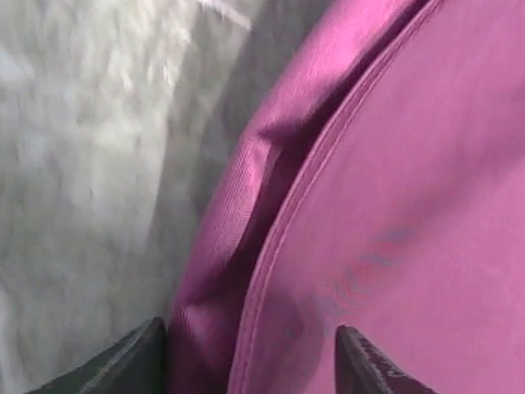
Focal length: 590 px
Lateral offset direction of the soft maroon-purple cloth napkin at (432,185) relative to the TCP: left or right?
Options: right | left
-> right
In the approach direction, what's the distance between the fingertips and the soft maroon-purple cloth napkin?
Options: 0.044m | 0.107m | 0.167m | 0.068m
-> 0.068m
